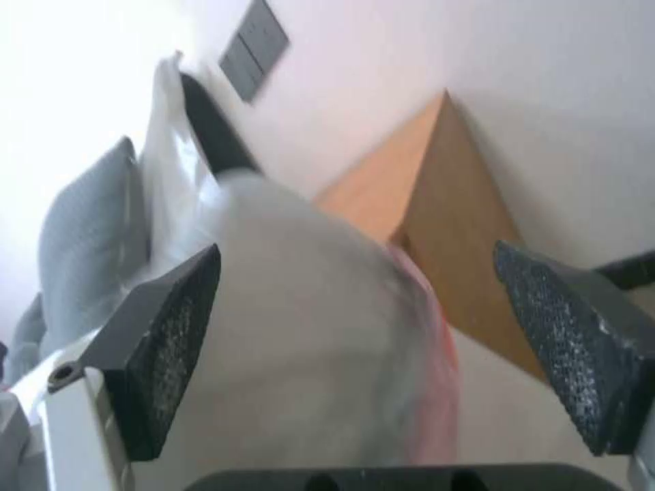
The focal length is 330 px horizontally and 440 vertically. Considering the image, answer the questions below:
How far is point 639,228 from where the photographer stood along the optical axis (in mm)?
560

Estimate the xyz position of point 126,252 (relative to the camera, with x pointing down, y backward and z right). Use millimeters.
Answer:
(12, -690, -424)

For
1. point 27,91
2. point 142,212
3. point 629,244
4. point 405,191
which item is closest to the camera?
point 405,191

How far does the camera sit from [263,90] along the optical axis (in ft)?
2.45

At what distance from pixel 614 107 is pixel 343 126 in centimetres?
45.1

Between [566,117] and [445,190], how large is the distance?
0.799 ft

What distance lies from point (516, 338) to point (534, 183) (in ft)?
0.73

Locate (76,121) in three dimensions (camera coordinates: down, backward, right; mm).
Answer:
(-315, -1113, -859)

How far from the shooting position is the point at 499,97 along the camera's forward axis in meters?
0.55

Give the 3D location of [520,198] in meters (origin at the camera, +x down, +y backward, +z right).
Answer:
(-0.066, -0.618, 0.362)

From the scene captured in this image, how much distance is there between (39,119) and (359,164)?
123.8 centimetres

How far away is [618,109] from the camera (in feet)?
1.61

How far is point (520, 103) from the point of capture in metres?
0.54

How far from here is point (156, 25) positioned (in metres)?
0.78

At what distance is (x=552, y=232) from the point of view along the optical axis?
2.046 feet

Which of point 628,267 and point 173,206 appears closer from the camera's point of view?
point 628,267

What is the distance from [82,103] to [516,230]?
1271 mm

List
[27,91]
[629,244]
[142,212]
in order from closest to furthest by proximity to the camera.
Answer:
1. [629,244]
2. [142,212]
3. [27,91]

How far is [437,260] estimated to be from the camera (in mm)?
403

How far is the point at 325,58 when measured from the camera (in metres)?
0.65

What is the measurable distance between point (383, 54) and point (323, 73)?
13.0 centimetres

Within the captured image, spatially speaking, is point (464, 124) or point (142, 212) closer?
point (464, 124)

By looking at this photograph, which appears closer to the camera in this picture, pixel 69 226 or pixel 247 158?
pixel 69 226
